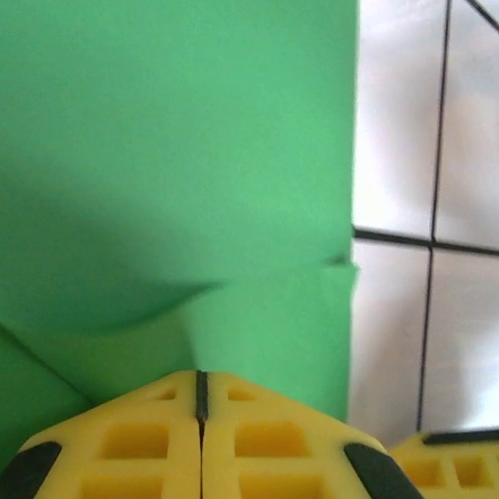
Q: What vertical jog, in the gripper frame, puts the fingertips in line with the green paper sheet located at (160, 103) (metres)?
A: You'd move 0.055 metres up.
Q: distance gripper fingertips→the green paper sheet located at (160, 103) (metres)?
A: Something like 0.060 metres.
